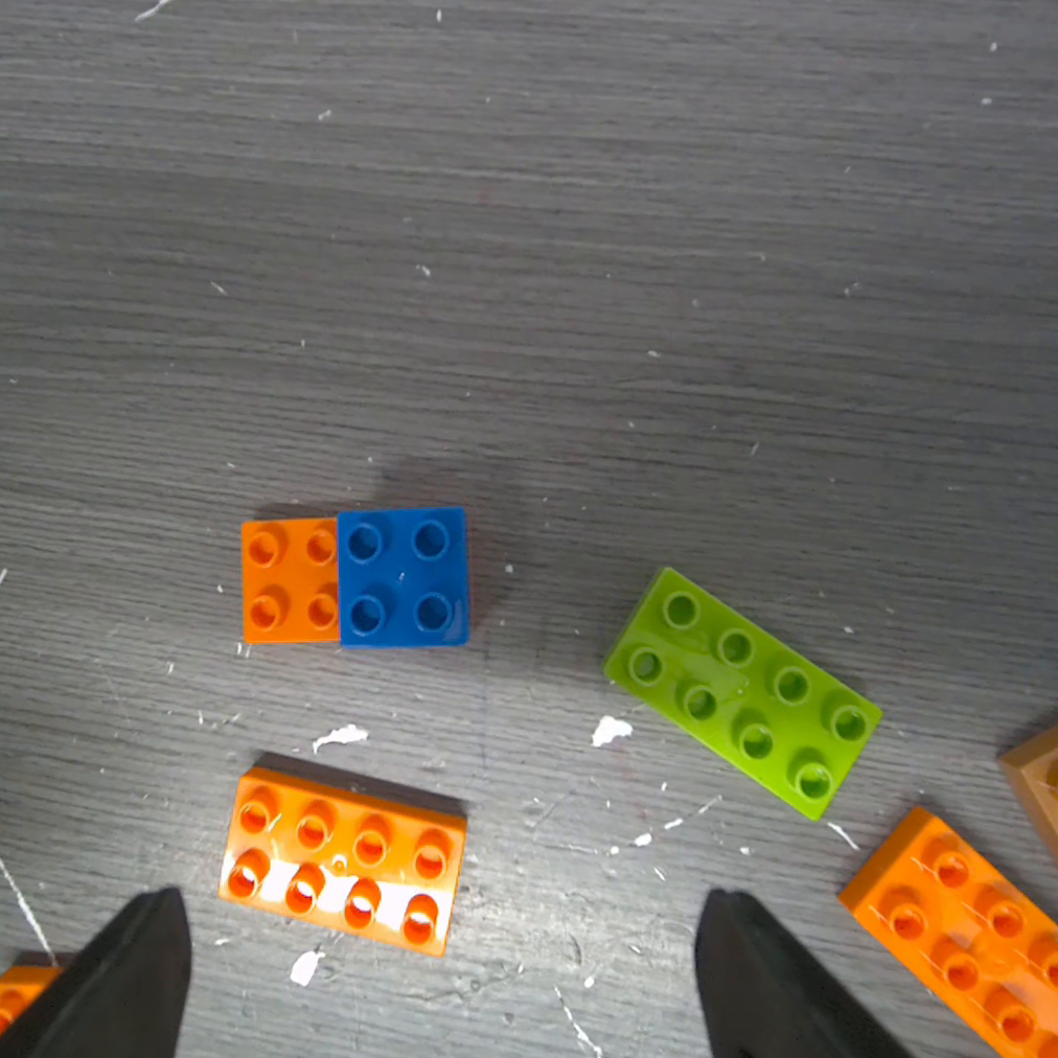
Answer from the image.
**Rotating the picture 90 degrees counterclockwise, which would sit farther left, the green brick located at column 697, row 661 or the slanted orange brick located at column 927, row 896?**
The green brick.

**Is it wrong to say that the slanted orange brick located at column 927, row 896 sits left of the green brick located at column 697, row 661 from the camera's point of view?**
Yes.

**To back away from the orange plate located at column 286, row 548, should the gripper move toward the left or right side of the image?**
Right.

**Does the orange plate located at column 286, row 548 lie within pixel columns width / 2 to width?**
No.

**If the slanted orange brick located at column 927, row 896 were pushed straight toward the green brick located at column 697, row 661, which way would it move from the camera's view, right or left?**
Left.

